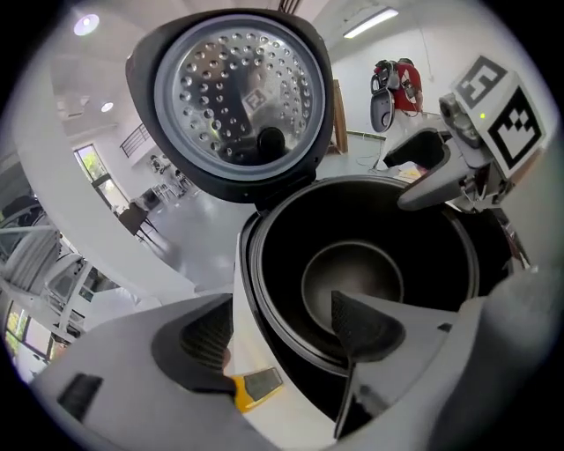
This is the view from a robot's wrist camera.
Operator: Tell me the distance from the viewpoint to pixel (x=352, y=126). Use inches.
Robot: The camera is 114.5 in from pixel (x=352, y=126).
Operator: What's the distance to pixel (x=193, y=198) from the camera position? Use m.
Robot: I'd say 2.827 m.
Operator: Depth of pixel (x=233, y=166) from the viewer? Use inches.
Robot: The camera is 6.3 in from pixel (x=233, y=166).
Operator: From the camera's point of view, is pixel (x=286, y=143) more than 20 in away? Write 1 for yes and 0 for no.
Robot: 0
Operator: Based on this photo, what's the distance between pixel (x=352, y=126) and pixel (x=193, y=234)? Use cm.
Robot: approx 452.7 cm
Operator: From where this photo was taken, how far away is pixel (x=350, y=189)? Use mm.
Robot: Close to 207 mm.
